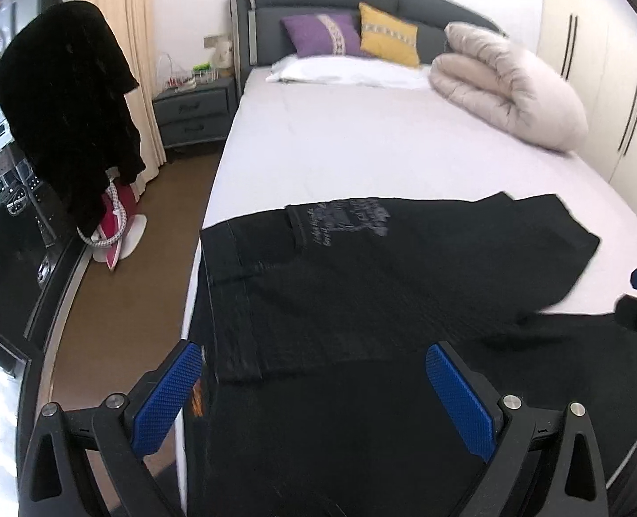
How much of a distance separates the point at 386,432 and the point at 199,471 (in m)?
0.142

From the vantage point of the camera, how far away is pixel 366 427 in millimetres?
172

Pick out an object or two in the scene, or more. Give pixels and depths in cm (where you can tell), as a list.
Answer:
- orange tag [197,393]
- grey printed design [347,221]: 34.2 cm
- fuzzy black garment [64,121]
- black jeans [365,299]: 25.8 cm
- purple cushion [321,34]
- yellow cushion [388,34]

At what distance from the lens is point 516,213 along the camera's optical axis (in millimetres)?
384

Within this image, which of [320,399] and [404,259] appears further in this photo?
[404,259]

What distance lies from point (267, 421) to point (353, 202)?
0.292m

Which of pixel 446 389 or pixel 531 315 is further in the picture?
pixel 531 315

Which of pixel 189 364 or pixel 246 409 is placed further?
pixel 246 409

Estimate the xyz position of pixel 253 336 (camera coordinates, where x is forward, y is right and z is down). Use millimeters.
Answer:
(225, -56, 66)

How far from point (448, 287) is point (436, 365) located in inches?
7.63

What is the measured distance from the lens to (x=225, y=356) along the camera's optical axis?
0.685 ft

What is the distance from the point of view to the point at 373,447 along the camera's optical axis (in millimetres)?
161

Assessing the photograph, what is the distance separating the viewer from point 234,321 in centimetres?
23.5

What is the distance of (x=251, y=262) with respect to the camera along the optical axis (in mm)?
288

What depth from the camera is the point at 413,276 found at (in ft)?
0.918

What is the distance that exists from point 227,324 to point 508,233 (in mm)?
400

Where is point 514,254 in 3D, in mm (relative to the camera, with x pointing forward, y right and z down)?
(311, 271, -9)

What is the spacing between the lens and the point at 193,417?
0.556 feet
